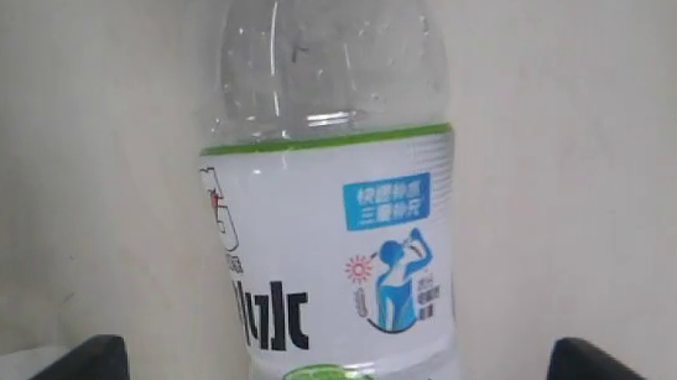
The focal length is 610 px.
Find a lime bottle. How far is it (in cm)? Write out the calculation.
Pixel: (334, 286)
Opposite edges: (225, 251), (449, 226)
Span in the image = sqrt((449 - 225)**2 + (251 - 226)**2) = 225 px
True span ~ 5.5 cm
Depth = focal length * true span / span in the image = 610 * 5.5 / 225 = 14.9 cm
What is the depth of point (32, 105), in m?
0.185
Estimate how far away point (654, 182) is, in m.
0.249
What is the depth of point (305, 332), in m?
0.140
